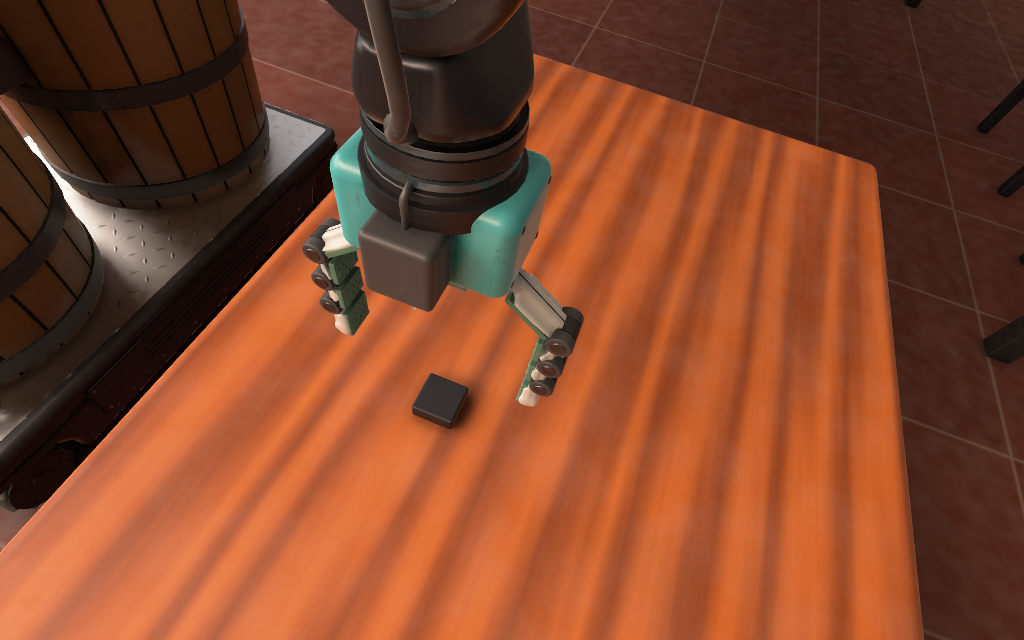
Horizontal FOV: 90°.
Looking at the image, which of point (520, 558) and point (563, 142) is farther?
point (563, 142)

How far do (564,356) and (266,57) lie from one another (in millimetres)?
1599

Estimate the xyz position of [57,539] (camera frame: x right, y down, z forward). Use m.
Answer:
(-0.287, 0.139, 0.326)

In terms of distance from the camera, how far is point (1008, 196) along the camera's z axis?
155.5 cm

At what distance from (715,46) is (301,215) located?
161.8 cm

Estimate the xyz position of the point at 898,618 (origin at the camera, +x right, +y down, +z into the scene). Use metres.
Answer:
(0.274, 0.211, 0.366)

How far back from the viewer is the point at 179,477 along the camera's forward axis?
0.357 meters

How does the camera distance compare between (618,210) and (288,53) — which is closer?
(618,210)

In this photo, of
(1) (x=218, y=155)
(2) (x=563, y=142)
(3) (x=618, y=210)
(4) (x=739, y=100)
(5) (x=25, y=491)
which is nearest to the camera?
(3) (x=618, y=210)

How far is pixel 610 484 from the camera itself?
39.4 cm

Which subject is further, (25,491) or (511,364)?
(25,491)

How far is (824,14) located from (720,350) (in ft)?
7.916

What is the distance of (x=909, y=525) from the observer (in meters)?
0.408

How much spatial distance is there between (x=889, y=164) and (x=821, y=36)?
0.797m

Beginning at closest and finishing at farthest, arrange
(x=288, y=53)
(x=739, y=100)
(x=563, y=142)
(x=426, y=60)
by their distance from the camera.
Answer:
1. (x=426, y=60)
2. (x=563, y=142)
3. (x=288, y=53)
4. (x=739, y=100)

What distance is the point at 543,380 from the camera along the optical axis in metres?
0.303

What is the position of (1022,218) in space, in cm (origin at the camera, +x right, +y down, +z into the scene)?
(149.0, -29.6, 150.7)

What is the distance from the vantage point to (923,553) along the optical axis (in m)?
0.892

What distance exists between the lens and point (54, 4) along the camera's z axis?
62.1 cm

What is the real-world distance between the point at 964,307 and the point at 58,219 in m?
1.802

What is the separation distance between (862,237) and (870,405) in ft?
0.773

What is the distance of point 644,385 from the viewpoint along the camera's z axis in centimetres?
44.8

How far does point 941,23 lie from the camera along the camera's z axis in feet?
7.487
